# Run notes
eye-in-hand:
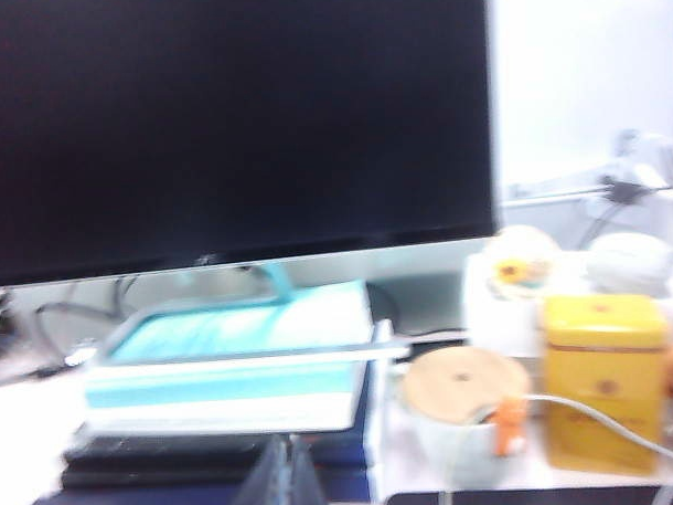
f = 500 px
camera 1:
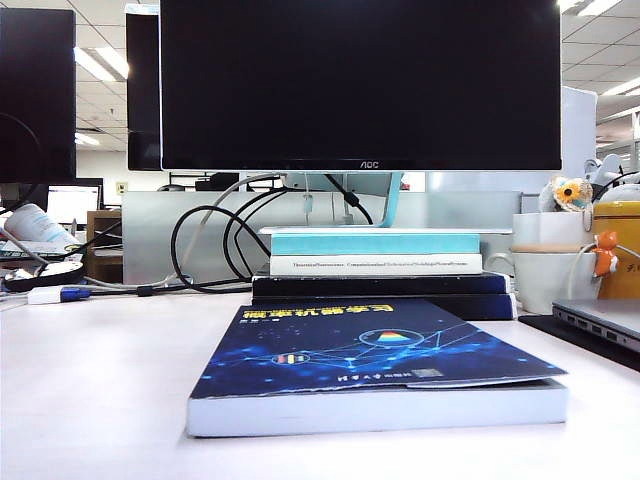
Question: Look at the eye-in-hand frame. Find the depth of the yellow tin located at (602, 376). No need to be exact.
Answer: The camera is 38 cm from the yellow tin located at (602, 376).

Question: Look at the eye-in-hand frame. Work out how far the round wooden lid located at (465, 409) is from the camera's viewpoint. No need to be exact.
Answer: The round wooden lid located at (465, 409) sits about 38 cm away.

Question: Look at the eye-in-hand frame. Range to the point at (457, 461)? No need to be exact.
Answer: The depth is 39 cm.

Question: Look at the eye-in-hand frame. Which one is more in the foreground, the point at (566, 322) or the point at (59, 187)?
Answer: Looks like the point at (566, 322).

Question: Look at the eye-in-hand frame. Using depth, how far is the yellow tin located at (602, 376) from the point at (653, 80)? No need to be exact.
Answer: I'd say 43 cm.

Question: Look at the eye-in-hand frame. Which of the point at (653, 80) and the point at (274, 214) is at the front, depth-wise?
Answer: I'd say the point at (274, 214).

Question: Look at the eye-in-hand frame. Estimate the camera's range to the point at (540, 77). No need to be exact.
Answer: I'd estimate 64 cm.

